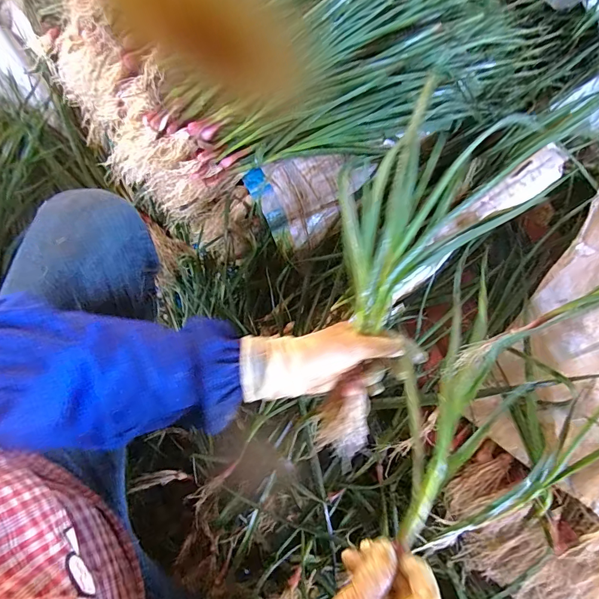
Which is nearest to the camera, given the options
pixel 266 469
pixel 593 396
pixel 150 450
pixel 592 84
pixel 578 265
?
pixel 593 396

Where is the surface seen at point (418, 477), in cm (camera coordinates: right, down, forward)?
(10.0, 15.0, 33.8)

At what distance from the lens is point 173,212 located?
0.604 meters

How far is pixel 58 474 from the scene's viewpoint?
425mm

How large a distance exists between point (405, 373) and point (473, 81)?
445 mm

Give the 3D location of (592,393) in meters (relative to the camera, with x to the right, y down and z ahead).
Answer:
(0.317, 0.101, 0.435)

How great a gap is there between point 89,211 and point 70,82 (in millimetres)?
353

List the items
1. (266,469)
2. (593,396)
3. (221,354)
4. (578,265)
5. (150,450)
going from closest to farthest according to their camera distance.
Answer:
(221,354) → (593,396) → (578,265) → (266,469) → (150,450)

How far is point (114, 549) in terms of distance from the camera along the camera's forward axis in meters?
0.391

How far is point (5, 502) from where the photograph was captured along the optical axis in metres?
0.240

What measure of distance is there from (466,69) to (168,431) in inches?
26.85

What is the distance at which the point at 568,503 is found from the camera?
430mm

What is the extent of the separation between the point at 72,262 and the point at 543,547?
590 millimetres

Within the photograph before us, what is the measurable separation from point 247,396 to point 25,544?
0.196 m

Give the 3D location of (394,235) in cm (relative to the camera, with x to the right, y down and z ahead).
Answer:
(10.4, -7.0, 44.1)

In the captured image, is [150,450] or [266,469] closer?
[266,469]

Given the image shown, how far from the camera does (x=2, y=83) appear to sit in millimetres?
917

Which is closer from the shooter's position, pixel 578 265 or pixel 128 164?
pixel 578 265

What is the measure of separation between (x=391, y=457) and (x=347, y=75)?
1.616ft

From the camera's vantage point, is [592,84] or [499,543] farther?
[592,84]

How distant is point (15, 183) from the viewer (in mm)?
762

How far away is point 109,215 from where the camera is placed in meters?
0.440

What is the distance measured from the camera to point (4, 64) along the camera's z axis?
37.01 inches
